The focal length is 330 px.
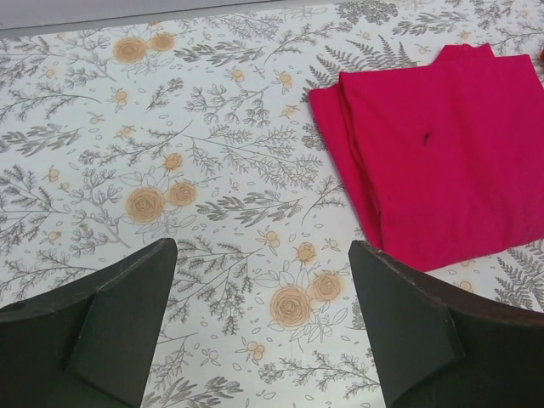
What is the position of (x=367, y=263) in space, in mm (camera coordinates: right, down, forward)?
(39, 22, 127)

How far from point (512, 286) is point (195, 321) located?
319 mm

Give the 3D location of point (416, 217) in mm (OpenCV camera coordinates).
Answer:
(149, 10, 327)

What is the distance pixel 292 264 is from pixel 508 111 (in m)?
0.298

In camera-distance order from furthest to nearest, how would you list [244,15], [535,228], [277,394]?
1. [244,15]
2. [535,228]
3. [277,394]

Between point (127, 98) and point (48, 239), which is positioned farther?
point (127, 98)

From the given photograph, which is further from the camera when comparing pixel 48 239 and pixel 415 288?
pixel 48 239

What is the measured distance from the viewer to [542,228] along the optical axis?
0.335m

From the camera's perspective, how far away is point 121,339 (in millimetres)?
96

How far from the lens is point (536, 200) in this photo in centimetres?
34.0

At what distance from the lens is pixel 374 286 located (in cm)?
11.9

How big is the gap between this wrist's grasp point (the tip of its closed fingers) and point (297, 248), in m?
0.195

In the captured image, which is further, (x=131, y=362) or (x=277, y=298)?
(x=277, y=298)

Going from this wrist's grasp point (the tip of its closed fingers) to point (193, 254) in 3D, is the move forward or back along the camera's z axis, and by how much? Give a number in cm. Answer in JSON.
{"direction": "forward", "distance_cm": 18.6}

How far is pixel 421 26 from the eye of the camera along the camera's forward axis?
0.427 meters

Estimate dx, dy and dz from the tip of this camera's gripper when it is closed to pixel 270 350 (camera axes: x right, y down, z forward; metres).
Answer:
(0.006, 0.117, 0.162)

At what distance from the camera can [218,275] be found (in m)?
0.330

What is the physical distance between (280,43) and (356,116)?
5.69 inches

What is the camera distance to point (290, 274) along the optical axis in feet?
1.090

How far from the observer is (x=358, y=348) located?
314 millimetres

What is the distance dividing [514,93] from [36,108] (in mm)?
549

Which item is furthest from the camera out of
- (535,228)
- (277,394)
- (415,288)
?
(535,228)

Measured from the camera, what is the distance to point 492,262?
1.118 feet

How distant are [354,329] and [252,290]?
0.344 feet

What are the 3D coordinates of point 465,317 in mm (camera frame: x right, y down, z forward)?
(40, 22, 66)

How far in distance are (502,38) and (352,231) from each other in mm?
334

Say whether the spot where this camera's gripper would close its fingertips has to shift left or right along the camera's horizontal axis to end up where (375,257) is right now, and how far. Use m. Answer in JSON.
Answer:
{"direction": "right", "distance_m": 0.041}
